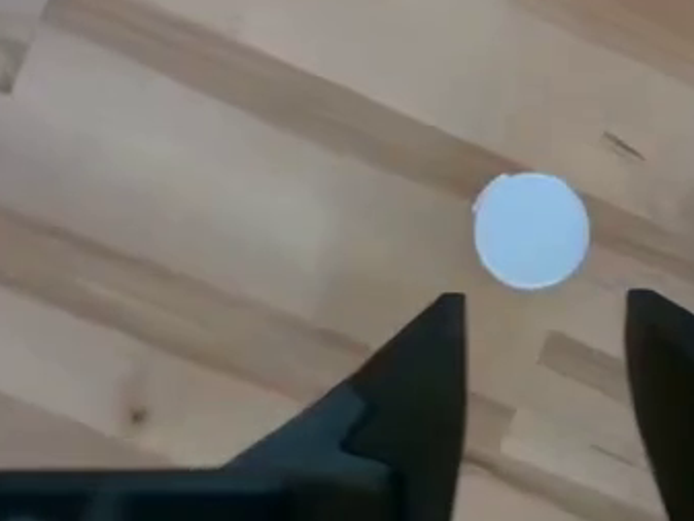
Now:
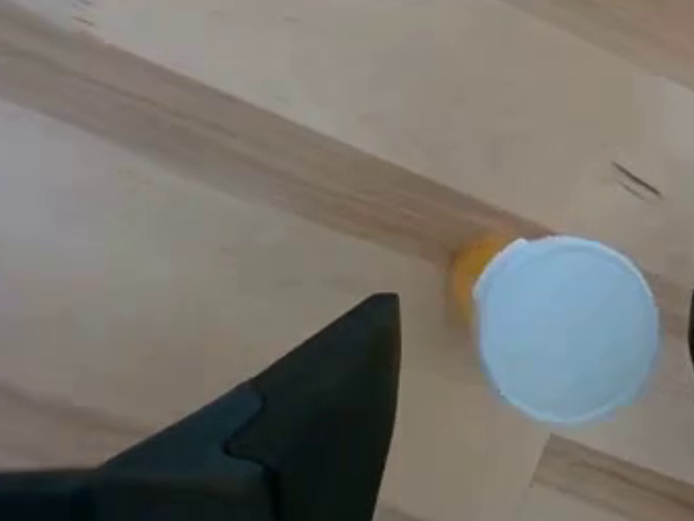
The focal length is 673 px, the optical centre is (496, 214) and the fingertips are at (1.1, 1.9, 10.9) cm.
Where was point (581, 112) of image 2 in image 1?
[582, 94]
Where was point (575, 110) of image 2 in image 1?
[578, 93]
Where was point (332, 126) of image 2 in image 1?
[397, 102]
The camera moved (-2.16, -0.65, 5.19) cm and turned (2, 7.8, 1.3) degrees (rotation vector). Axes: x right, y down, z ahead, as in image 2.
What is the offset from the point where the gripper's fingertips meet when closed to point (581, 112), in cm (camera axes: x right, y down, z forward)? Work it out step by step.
In image 1: (582, 94)
Lens distortion: small
With the camera's turn undone = (582, 94) rotated by (-2, -7.8, -1.3) degrees = (487, 118)
Parallax in x = 487 - 581 = -94 px
Pixels from centre = 487 - 496 = -9 px
Depth = (focal length * move right - pixels from centre * move ahead) / parallax = (673 * (-2.16) - (-9) * 5.19) / (-94) = (-1453.68 - (-46.71)) / (-94) = -1406.97 / (-94) = 15.0 cm
Right of the camera = (x - centre x) * depth / focal length = (581 - 496) * 15.0 / 673 = 1.9 cm
Down from the camera = (y - centre y) * depth / focal length = (112 - 214) * 15.0 / 673 = -2.3 cm
Offset = (right, down, depth) - fingertips = (1.9, -2.3, 15.0) - (1.1, 1.9, 10.9) = (0.8, -4.2, 4.1) cm
Is that point where the fingertips would close? no
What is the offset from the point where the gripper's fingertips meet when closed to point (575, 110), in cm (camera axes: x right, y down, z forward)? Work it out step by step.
In image 1: (578, 93)
Lens distortion: small
With the camera's turn undone = (578, 93) rotated by (-2, -7.8, -1.3) degrees = (483, 117)
Parallax in x = 483 - 575 = -92 px
Pixels from centre = 483 - 496 = -13 px
Depth = (focal length * move right - pixels from centre * move ahead) / parallax = (673 * (-2.16) - (-13) * 5.19) / (-92) = (-1453.68 - (-67.47)) / (-92) = -1386.21 / (-92) = 15.1 cm
Right of the camera = (x - centre x) * depth / focal length = (575 - 496) * 15.1 / 673 = 1.8 cm
Down from the camera = (y - centre y) * depth / focal length = (110 - 214) * 15.1 / 673 = -2.3 cm
Offset = (right, down, depth) - fingertips = (1.8, -2.3, 15.1) - (1.1, 1.9, 10.9) = (0.7, -4.2, 4.2) cm
Is that point where the fingertips would close? no
